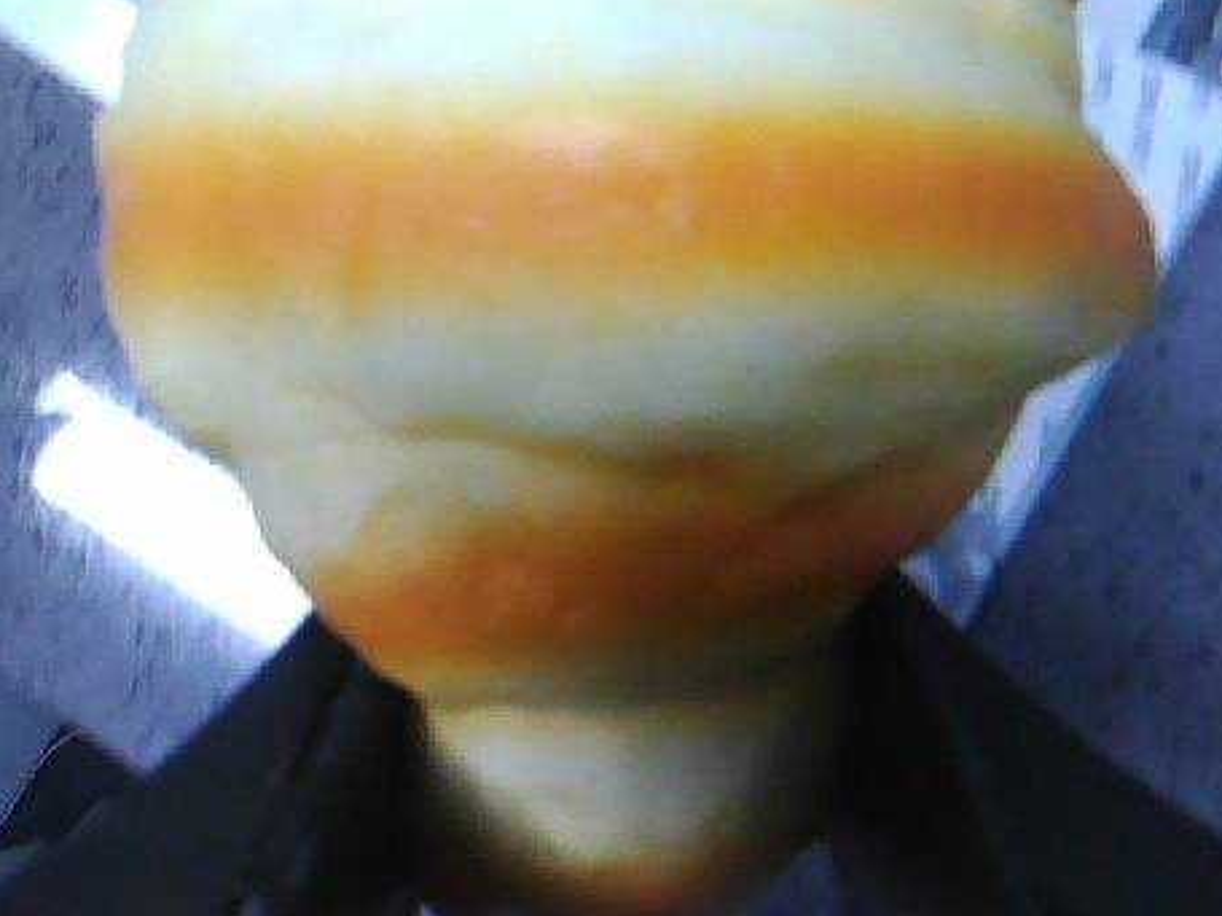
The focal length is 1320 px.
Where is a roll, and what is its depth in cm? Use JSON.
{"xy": [624, 264], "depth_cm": 7.9}
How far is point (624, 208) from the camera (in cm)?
7.9
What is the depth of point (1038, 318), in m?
0.086
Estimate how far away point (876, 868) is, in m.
0.092
